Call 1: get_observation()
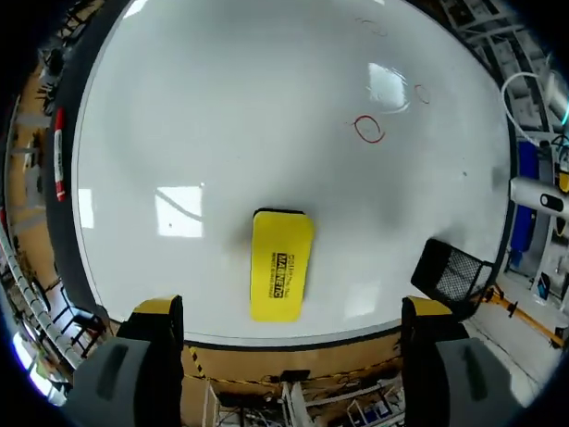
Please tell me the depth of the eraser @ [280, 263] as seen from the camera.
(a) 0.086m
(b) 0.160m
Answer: b
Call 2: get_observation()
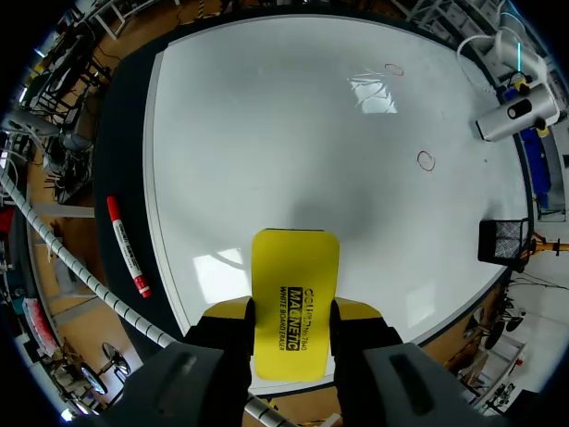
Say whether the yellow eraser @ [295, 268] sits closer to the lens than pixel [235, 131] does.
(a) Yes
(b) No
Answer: a
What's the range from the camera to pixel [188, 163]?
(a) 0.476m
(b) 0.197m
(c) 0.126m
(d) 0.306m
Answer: b
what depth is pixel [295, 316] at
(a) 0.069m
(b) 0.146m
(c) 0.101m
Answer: c
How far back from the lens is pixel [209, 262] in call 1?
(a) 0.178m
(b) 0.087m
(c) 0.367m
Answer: a
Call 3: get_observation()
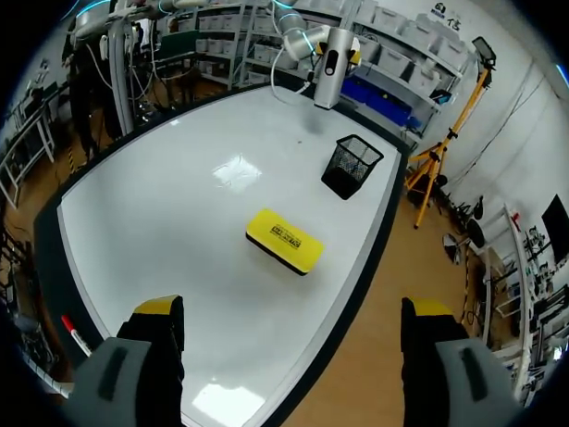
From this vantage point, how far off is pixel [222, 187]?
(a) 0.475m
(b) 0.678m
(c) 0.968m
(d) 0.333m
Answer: d
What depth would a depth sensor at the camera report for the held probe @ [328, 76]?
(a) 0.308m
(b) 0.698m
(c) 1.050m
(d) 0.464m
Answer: a
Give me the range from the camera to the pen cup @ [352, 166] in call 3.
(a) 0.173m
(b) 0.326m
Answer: b
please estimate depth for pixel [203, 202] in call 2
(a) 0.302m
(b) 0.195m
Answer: b
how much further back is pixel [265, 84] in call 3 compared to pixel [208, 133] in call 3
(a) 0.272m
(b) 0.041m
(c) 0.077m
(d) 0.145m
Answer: a
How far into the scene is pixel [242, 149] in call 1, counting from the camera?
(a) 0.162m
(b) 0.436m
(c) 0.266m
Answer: a
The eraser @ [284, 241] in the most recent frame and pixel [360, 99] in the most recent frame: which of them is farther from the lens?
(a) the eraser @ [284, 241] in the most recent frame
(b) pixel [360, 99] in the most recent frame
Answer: b
